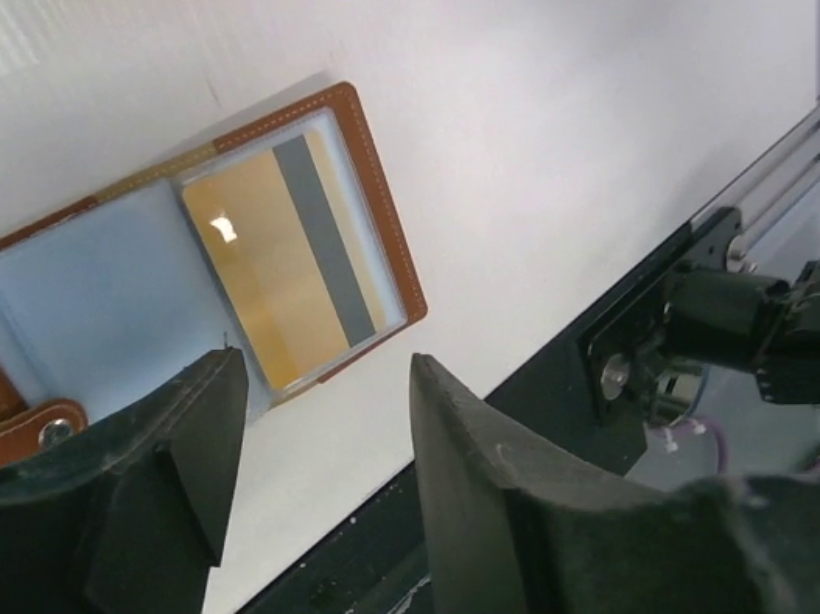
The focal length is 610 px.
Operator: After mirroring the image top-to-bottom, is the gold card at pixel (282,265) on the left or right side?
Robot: Left.
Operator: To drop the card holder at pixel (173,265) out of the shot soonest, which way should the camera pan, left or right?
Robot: Right.
